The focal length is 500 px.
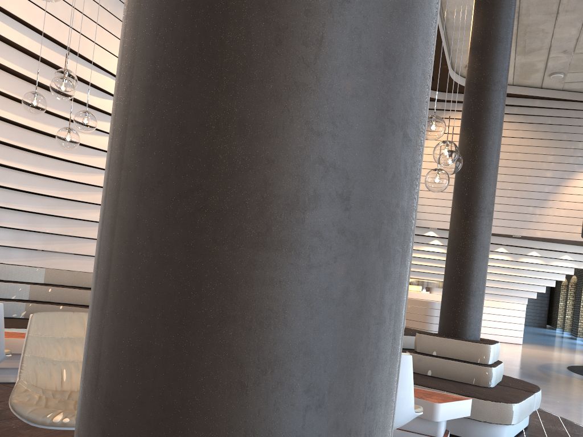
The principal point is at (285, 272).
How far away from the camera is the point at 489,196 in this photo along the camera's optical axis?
4.54 meters

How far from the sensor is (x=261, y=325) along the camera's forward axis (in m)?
0.44

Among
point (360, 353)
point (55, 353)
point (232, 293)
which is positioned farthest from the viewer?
point (55, 353)

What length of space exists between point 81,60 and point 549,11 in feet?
26.2

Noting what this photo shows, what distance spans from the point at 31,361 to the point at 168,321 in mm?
2391

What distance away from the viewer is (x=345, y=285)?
468 mm

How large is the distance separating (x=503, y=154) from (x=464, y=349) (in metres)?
9.27

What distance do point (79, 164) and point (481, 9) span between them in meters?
4.15

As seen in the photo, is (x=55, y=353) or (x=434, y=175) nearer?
(x=55, y=353)

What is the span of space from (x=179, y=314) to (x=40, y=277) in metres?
5.27

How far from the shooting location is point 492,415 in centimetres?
369

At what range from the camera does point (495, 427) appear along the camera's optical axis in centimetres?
375

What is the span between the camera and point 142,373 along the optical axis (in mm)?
459

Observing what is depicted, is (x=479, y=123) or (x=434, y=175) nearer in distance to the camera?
(x=434, y=175)

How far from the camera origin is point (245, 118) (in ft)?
1.45

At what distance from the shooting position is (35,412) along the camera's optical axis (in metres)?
2.15

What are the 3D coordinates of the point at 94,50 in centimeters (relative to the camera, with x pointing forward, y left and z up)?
(469, 178, 207)

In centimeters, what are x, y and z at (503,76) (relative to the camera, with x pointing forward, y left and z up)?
(455, -197, 178)

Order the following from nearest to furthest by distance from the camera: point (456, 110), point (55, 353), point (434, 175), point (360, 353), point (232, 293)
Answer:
1. point (232, 293)
2. point (360, 353)
3. point (55, 353)
4. point (434, 175)
5. point (456, 110)

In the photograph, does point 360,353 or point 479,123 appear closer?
point 360,353

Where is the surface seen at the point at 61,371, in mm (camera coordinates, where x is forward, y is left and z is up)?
(2635, 1178, -517)

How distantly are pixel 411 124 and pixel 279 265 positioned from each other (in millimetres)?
214

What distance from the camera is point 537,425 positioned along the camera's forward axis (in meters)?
4.59
